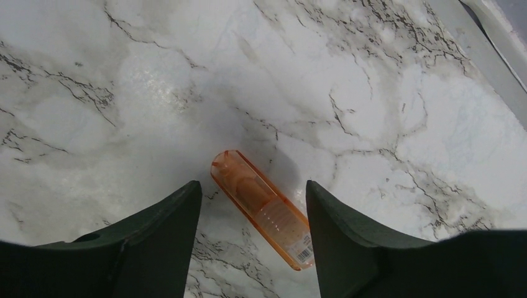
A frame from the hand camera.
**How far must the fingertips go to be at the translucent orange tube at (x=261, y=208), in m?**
My estimate: 0.013 metres.

